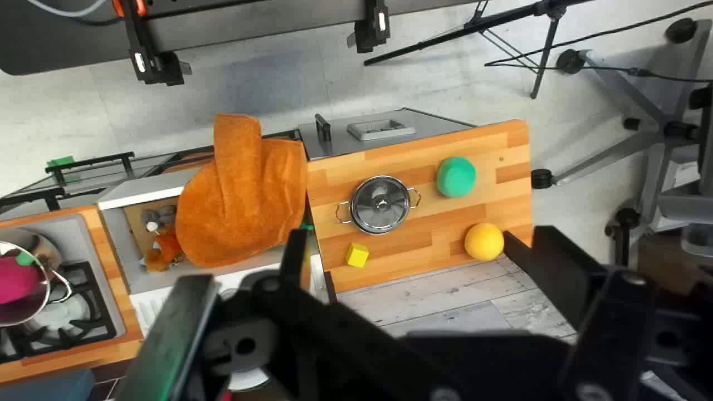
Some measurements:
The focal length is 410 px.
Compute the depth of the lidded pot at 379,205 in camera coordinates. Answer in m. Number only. 0.681
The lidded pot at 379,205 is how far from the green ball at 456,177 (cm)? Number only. 13.7
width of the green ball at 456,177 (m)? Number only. 0.066
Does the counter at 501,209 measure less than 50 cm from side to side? Yes
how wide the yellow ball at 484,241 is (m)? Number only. 0.069
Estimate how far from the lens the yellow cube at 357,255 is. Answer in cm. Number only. 70.4
